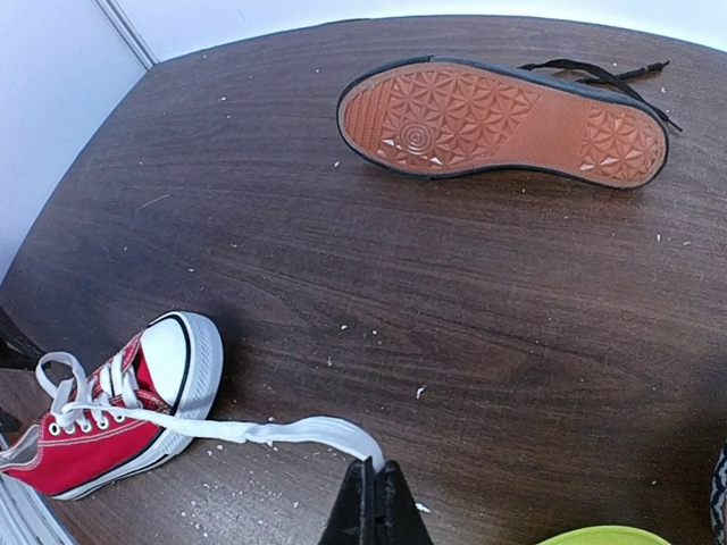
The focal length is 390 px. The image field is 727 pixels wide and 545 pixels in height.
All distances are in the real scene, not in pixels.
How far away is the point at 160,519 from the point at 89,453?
2.80 inches

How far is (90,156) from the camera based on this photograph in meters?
0.536

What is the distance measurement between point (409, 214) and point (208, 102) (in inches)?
14.42

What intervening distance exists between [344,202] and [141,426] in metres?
0.226

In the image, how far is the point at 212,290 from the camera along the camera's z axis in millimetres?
300

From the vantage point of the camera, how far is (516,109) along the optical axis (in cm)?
22.7

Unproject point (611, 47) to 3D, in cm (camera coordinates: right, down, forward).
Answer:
(27.2, -25.0, 32.2)

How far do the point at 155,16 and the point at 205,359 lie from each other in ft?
2.427

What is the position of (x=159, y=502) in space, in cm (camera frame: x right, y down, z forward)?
(-15.6, 17.3, 22.1)

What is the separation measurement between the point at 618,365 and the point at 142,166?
1.802 feet

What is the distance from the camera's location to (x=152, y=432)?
0.216 m

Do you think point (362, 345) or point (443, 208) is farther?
point (443, 208)

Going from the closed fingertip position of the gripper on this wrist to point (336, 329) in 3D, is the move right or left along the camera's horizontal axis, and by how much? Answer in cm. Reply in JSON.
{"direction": "left", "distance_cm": 2.3}

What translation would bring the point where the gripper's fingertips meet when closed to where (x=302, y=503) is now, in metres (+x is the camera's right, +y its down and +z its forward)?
(-0.042, 0.087, 0.110)

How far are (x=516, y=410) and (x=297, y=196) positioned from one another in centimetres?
23.8

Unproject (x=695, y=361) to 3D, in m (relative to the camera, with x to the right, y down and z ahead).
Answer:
(0.201, 0.056, 0.173)

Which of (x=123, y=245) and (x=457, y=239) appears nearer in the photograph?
(x=457, y=239)

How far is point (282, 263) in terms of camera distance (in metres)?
0.291

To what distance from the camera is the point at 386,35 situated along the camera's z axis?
1.401 feet

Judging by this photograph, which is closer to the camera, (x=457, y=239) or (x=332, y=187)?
(x=457, y=239)

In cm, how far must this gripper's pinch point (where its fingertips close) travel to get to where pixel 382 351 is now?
14.5

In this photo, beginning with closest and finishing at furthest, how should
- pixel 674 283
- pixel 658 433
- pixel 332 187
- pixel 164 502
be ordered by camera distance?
pixel 658 433 → pixel 674 283 → pixel 164 502 → pixel 332 187

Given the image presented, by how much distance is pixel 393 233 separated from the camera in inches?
10.92

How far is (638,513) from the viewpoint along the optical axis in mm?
146

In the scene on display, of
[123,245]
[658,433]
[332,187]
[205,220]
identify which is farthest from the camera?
[123,245]

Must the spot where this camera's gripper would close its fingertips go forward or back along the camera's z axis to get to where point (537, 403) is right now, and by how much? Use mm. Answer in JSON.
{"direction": "forward", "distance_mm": 104}

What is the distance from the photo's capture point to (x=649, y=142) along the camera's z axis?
20.2 centimetres
